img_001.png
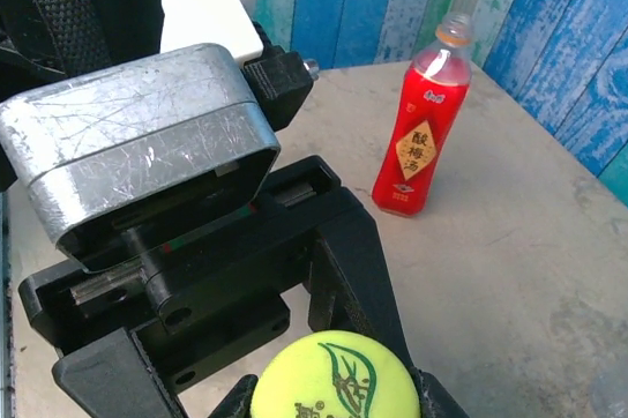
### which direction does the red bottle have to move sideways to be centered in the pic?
left

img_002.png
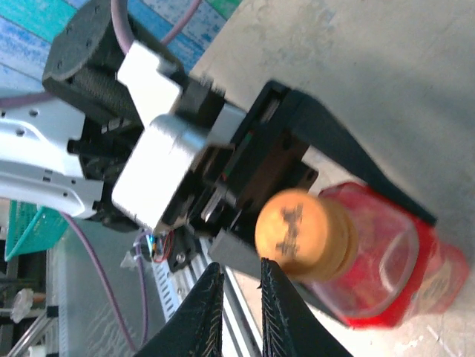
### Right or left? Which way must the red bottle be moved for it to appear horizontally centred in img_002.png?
left

